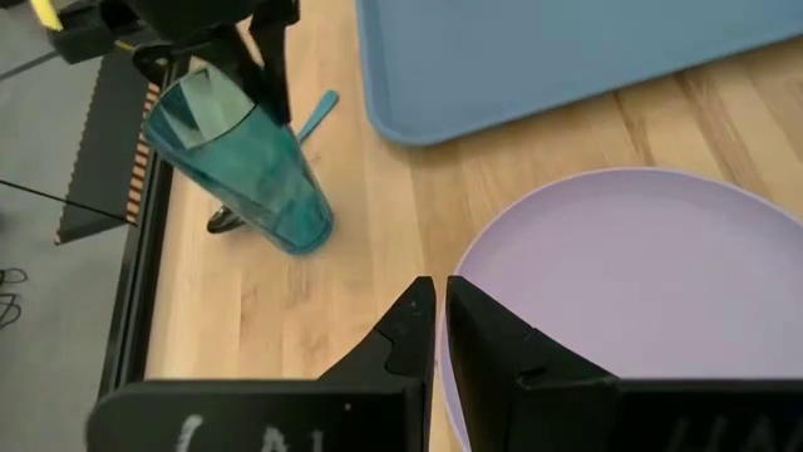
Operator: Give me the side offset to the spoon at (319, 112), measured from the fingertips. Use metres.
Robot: 0.107 metres to the left
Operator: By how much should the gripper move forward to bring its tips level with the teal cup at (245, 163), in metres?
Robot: 0.177 metres
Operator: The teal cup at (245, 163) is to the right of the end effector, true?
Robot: no
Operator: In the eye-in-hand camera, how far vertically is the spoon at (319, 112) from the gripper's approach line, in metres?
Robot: 0.024 metres up
